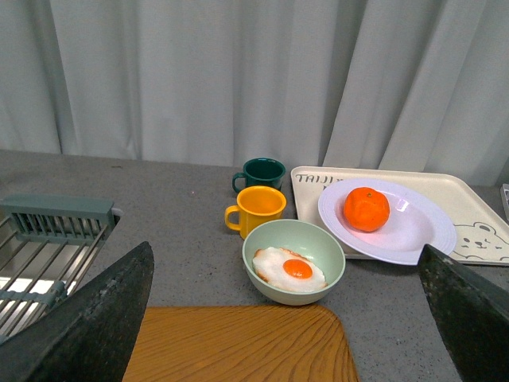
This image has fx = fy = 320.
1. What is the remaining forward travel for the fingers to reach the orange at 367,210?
35.2 cm
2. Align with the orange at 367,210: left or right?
right
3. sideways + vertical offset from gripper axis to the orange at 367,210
17.3 cm right, 21.0 cm down
